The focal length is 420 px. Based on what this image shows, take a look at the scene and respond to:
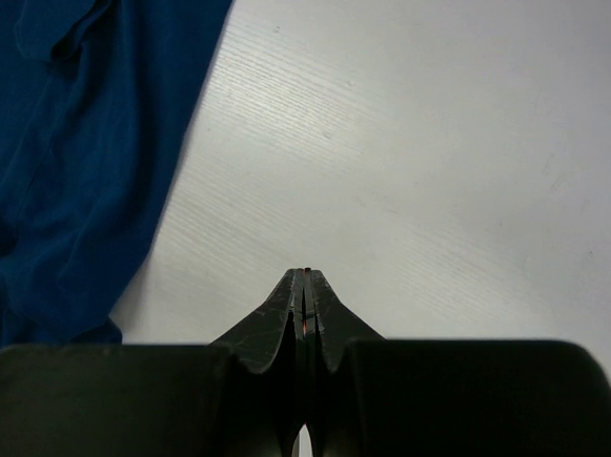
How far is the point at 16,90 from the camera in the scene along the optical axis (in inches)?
12.18

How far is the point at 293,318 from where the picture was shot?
0.095 m

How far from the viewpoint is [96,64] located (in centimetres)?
29.5

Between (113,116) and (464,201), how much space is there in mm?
252

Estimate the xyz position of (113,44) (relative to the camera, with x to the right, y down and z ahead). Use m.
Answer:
(-0.141, -0.134, 0.296)

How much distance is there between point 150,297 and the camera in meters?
0.297

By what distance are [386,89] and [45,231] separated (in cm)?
26.8

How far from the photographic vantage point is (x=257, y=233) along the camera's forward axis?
286mm

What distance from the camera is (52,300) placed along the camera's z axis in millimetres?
305

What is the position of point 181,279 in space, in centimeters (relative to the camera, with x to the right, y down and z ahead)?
(-8.8, 3.6, 29.4)

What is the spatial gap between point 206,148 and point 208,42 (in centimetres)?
7.6

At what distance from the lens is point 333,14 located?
282 mm

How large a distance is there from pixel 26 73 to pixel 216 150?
0.161 m

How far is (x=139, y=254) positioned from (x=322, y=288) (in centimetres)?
21.5

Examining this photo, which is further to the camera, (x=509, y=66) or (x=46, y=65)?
(x=46, y=65)

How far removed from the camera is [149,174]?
29.4 cm

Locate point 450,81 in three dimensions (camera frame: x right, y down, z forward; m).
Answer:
(0.096, -0.097, 0.271)

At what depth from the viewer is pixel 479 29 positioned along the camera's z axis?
269 mm

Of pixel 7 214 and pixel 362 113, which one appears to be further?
pixel 7 214

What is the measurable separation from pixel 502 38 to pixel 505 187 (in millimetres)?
98

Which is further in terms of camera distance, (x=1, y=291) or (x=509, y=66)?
(x=1, y=291)
